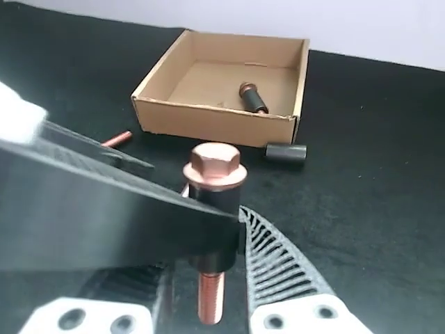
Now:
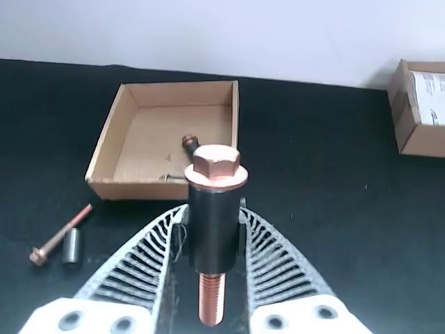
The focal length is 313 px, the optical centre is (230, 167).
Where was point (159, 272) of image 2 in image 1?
on the gripper
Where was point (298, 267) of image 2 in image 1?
on the gripper
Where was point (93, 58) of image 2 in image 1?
[160, 19]
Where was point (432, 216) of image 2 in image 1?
out of view
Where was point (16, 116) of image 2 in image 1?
[74, 55]
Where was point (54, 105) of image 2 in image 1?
[113, 51]
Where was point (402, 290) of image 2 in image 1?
out of view
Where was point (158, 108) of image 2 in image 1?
[217, 63]
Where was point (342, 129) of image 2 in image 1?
[429, 103]
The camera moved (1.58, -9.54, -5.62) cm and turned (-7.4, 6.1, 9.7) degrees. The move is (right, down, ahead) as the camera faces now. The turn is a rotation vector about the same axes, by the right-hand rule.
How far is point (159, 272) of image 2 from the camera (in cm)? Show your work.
Match in image 1: it moves with the camera, so can't triangulate
Estimated depth ≈ 9.5 cm
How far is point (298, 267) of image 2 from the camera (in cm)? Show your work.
Match in image 1: it moves with the camera, so can't triangulate
Estimated depth ≈ 9.8 cm
